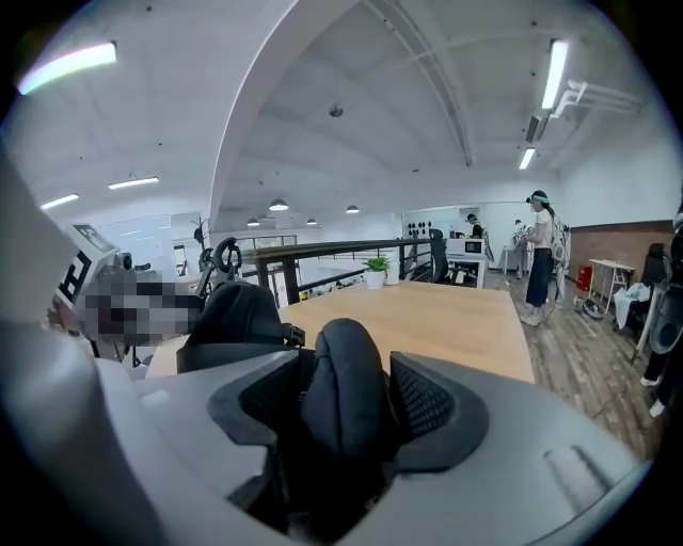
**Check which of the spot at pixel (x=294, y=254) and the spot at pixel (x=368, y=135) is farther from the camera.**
the spot at pixel (x=368, y=135)

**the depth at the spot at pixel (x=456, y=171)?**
about 4.21m

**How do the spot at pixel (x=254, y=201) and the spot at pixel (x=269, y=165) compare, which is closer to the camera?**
the spot at pixel (x=269, y=165)

